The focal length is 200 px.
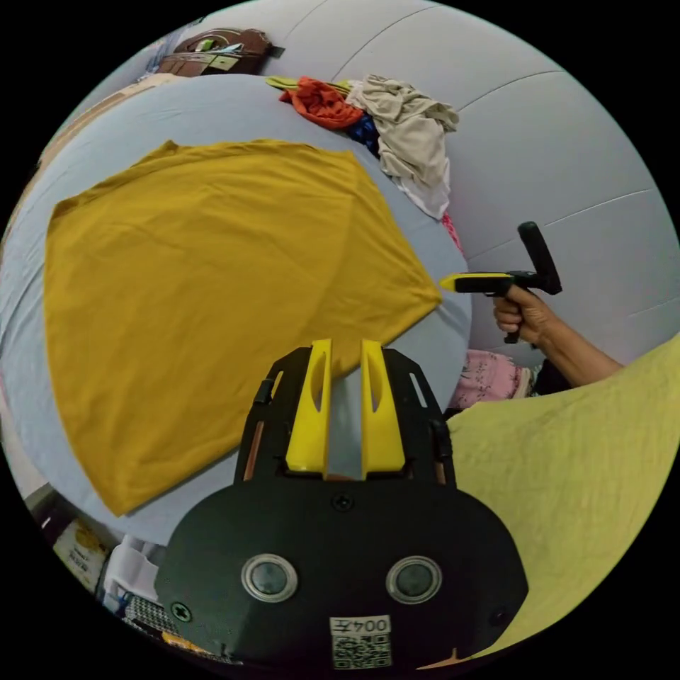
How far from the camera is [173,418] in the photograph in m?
0.141

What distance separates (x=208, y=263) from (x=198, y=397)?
0.146 m

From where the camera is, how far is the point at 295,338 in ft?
0.727

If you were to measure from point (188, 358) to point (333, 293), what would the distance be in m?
0.190

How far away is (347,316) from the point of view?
0.265 meters

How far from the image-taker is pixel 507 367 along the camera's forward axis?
0.938 metres

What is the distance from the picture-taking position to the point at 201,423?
0.507 ft

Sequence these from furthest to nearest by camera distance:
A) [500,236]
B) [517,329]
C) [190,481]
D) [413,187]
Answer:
[500,236]
[413,187]
[517,329]
[190,481]

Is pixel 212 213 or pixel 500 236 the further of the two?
pixel 500 236

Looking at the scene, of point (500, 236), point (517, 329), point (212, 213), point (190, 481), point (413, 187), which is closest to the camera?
point (190, 481)

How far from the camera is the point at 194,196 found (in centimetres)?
17.6

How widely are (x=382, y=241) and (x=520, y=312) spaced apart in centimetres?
29.0

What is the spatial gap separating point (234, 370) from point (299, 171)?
14.34 inches

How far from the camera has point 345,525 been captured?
0.040 metres

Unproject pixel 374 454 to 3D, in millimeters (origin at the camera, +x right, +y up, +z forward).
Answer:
(11, -38, 65)

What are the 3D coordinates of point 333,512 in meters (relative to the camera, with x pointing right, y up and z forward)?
(-0.003, -0.045, 0.043)

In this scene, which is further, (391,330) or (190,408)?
(391,330)

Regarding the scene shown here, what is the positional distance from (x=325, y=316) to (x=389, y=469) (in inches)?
8.18

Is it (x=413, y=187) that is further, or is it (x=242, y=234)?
(x=413, y=187)

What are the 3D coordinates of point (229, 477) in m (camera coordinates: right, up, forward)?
(-0.122, -0.138, 0.165)

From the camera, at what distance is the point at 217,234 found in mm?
191

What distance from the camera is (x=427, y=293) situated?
15.51 inches

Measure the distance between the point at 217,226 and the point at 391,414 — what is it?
276 mm
